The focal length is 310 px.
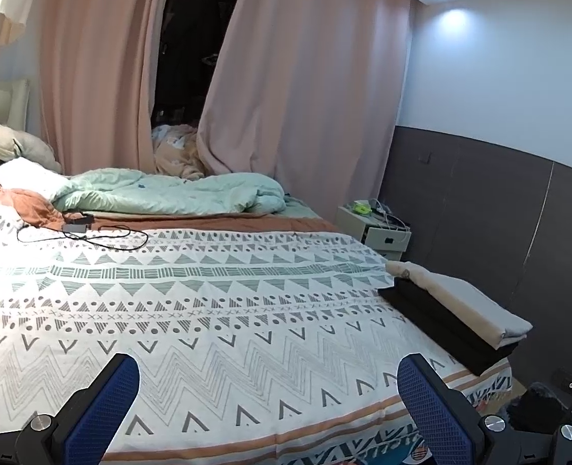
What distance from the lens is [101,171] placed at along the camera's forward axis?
144.7cm

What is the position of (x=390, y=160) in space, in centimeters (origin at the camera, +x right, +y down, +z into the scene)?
(86.8, -60.7, 244.0)

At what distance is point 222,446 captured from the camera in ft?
1.18

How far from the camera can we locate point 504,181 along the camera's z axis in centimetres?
149.8

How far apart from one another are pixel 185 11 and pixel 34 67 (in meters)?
1.09

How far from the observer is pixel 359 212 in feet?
7.08

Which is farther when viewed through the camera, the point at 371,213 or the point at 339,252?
the point at 371,213

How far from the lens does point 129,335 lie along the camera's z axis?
1.735ft

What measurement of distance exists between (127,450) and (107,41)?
78.58 inches

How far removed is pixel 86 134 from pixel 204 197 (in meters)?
0.91

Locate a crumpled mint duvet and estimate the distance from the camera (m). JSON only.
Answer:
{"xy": [172, 194], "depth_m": 1.514}

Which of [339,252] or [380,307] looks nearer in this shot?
[380,307]

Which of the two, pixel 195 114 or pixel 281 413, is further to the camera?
pixel 195 114

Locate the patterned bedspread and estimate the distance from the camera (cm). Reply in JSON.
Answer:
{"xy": [162, 308], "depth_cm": 65.0}

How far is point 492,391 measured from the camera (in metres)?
0.68

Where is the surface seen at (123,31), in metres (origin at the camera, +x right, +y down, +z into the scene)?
(-0.924, -1.228, 1.384)

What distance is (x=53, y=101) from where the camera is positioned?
1.39 meters

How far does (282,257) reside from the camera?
43.45 inches

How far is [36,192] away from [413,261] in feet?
7.54
